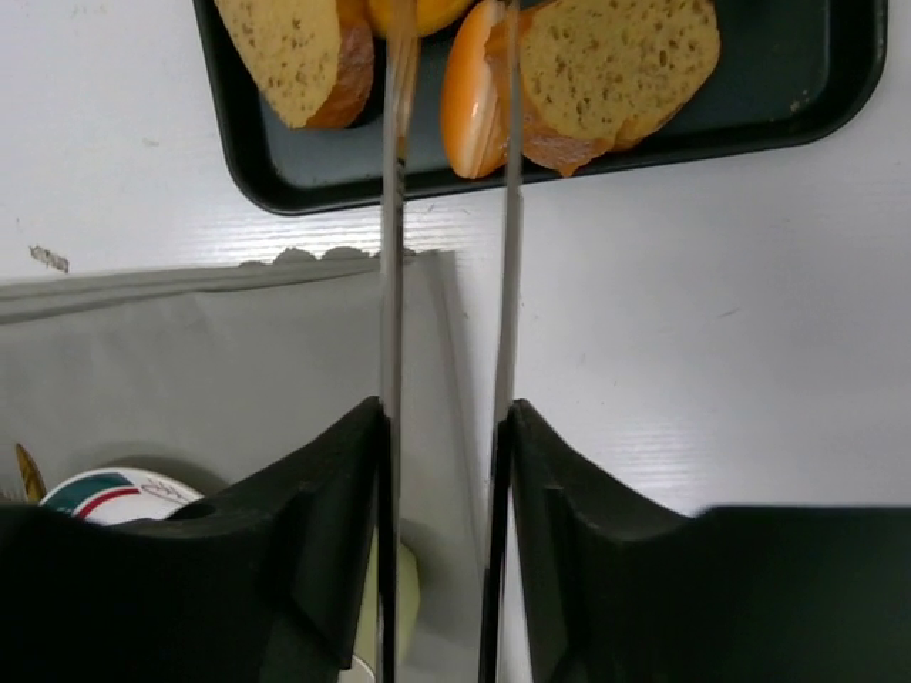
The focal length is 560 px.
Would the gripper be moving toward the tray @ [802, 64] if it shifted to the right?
Yes.

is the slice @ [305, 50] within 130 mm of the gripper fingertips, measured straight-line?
No.

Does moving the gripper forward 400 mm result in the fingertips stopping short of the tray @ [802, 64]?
No.

